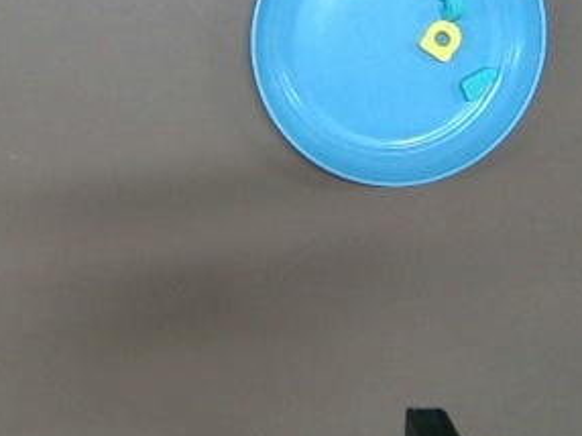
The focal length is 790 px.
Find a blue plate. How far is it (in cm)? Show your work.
Position in the image: (361, 98)
Edge pixels: (253, 37), (544, 37)
Size in the image = 544 - 253 = 291 px
Actual size ≈ 19.5 cm
Distance = focal length * actual size / size in the image = 790 * 19.5 / 291 = 52.9 cm
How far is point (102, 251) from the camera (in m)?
0.571
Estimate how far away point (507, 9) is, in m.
0.533
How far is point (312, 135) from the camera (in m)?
0.544
